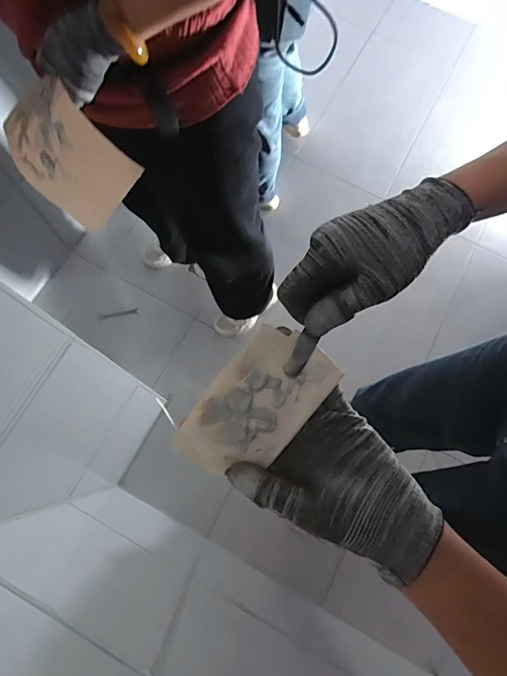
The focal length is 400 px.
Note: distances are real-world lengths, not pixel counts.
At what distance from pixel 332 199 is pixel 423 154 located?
56.2 cm

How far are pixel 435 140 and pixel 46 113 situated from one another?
5.841 feet

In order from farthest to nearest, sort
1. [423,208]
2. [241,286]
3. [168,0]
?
[241,286]
[168,0]
[423,208]

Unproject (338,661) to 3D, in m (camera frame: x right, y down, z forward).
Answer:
(0.171, 0.648, 0.799)

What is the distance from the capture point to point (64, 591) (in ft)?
1.758

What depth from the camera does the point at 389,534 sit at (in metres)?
0.244

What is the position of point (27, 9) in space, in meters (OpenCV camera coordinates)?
(-0.241, -0.351, 0.426)

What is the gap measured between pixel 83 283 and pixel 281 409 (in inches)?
50.06

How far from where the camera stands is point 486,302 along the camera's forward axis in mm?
1583

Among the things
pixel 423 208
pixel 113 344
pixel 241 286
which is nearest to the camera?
pixel 423 208

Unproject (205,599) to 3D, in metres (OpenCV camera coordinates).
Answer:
(-0.096, 0.527, 0.804)

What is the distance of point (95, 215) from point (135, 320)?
97.3 centimetres

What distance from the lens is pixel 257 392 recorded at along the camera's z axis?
0.270 meters

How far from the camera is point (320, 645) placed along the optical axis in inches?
32.09

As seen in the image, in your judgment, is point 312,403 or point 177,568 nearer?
point 312,403

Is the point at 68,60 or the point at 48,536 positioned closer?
the point at 68,60

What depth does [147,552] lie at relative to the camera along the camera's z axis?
847 millimetres

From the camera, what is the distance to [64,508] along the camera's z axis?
0.823 metres

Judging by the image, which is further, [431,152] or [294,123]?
[431,152]

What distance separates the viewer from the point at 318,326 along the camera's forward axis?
0.281m

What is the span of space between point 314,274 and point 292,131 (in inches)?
58.87

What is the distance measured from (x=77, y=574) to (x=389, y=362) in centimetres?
143.0

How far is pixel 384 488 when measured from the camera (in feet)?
0.847
